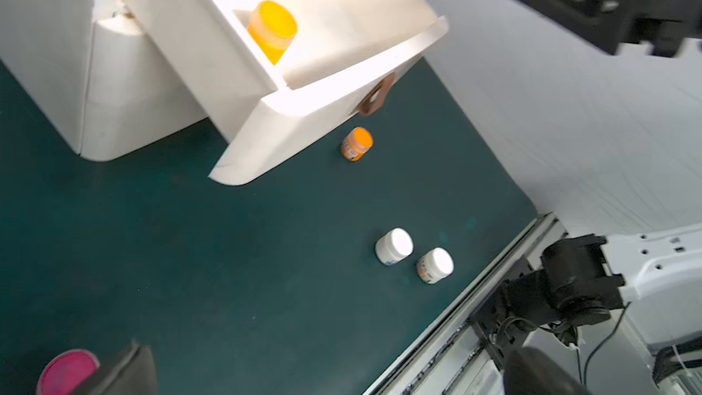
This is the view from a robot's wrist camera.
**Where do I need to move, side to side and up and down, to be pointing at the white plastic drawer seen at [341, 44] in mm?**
right 10mm, up 20mm

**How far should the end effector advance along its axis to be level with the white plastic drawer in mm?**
approx. 306mm

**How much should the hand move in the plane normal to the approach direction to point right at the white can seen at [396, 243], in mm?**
right 78mm, down 193mm

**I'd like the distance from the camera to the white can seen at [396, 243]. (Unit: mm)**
approx. 438mm

